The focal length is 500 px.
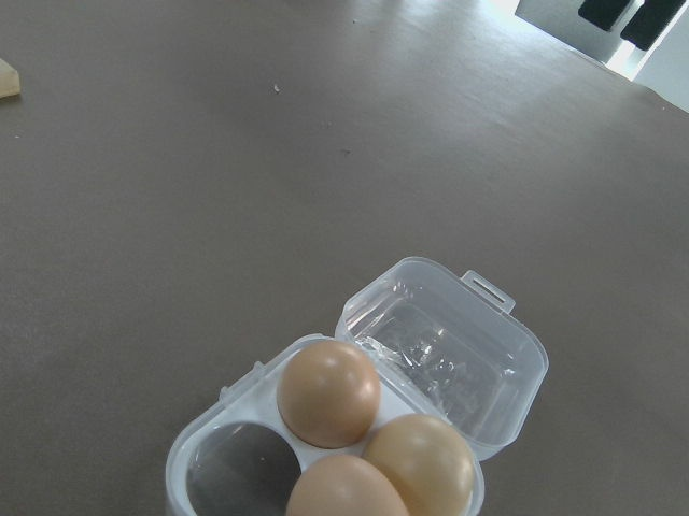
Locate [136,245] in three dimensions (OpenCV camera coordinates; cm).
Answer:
(-11.7, -0.9, 28.2)

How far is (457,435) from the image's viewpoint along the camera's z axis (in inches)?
7.49

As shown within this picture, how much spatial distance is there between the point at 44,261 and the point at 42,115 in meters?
0.14

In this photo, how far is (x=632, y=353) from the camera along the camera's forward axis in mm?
356

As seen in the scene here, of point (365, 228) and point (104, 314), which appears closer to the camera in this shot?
point (104, 314)

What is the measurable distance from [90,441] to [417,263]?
0.20 meters

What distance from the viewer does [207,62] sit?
46.0cm

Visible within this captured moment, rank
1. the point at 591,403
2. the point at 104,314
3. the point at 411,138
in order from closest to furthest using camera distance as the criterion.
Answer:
the point at 104,314 → the point at 591,403 → the point at 411,138

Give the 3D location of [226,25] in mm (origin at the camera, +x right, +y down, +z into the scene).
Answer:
(-126, -252, 535)

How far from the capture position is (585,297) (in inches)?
15.19

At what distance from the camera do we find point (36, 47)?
1.281 feet

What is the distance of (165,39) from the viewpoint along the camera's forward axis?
46.8 centimetres

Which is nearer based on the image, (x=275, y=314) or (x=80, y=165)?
(x=275, y=314)

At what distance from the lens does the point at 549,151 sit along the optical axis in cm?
57.1

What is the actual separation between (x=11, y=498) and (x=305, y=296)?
165mm

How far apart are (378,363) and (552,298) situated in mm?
198

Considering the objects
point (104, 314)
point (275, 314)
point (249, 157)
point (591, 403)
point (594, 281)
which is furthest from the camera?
point (594, 281)

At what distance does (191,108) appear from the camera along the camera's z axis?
399mm

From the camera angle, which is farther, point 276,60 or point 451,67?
point 451,67

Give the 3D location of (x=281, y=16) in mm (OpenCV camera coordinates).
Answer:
(-77, -295, 603)

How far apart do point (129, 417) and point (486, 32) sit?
33.73 inches

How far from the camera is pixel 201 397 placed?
0.23 meters

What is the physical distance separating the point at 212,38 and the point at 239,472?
43.5cm
